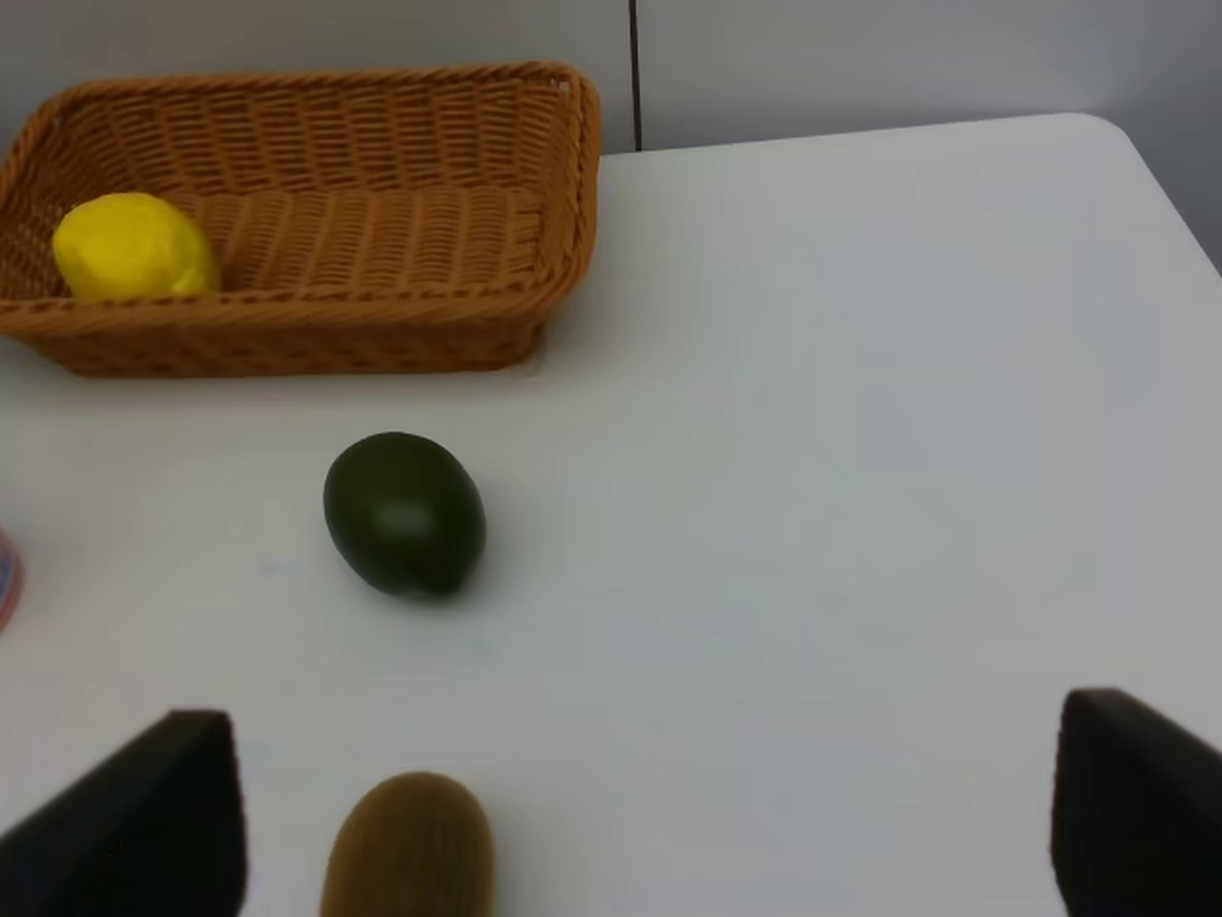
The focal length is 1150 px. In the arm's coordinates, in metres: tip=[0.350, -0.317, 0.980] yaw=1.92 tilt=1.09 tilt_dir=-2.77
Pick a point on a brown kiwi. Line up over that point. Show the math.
Brown kiwi: pixel (405, 849)
Spot straight below the gripper: below the picture
Offset right in the picture ~ -0.075 m
Offset up in the picture ~ 0.083 m
Picture right, in the arm's axes = (cos(yaw), sin(yaw)) = (cos(1.92), sin(1.92)) = (-0.342, 0.940)
Picture up, in the arm's axes = (-sin(yaw), cos(yaw)) = (-0.940, -0.342)
Move = offset right * picture right + offset up * picture up = -0.075 * (-0.342, 0.940) + 0.083 * (-0.940, -0.342) = (-0.052, -0.099) m
New position = tip + move = (0.350, -0.317) + (-0.052, -0.099) = (0.298, -0.416) m
Length of the move = sqrt((-0.052)**2 + (-0.099)**2) = 0.112 m
Lined up already (within 0.02 m)? 0.112 >= 0.02, so no
